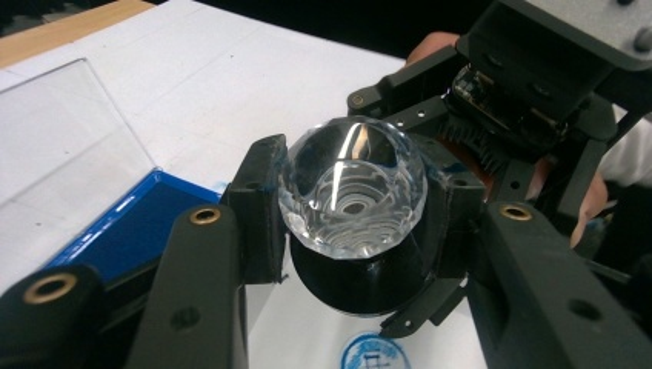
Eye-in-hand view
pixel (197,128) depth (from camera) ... 0.311 meters
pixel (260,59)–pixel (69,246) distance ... 0.311 meters
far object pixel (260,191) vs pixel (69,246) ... Pixel (69,246)
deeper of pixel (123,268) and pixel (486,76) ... Pixel (123,268)
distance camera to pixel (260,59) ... 0.425 meters
